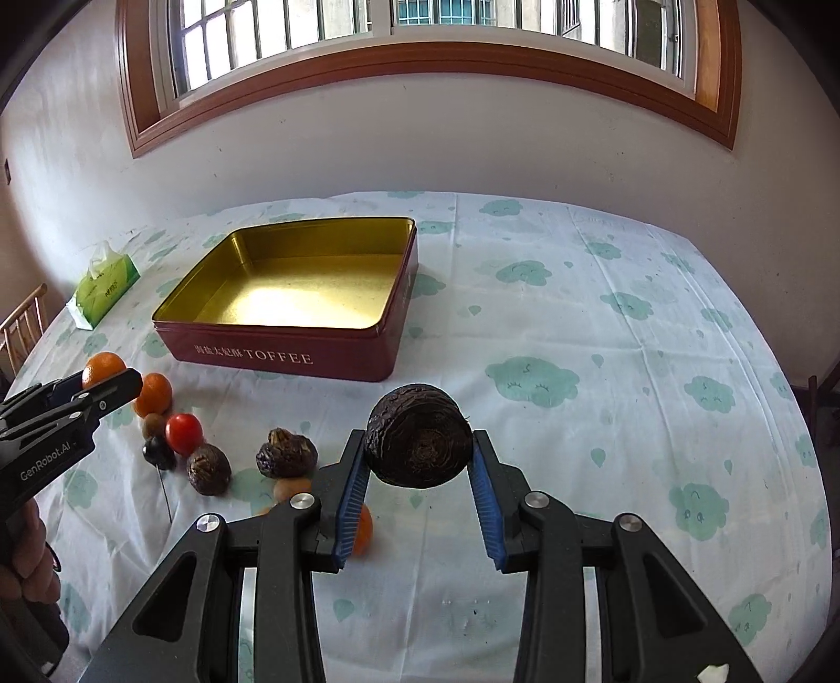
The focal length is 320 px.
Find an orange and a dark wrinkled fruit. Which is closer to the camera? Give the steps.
Orange: at (156, 394), depth ≈ 20.0 cm
Dark wrinkled fruit: at (418, 437), depth ≈ 10.5 cm
Comparison: 10.5 < 20.0
Answer: dark wrinkled fruit
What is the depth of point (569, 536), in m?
0.061
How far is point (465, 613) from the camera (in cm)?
12.9
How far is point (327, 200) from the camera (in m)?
0.490
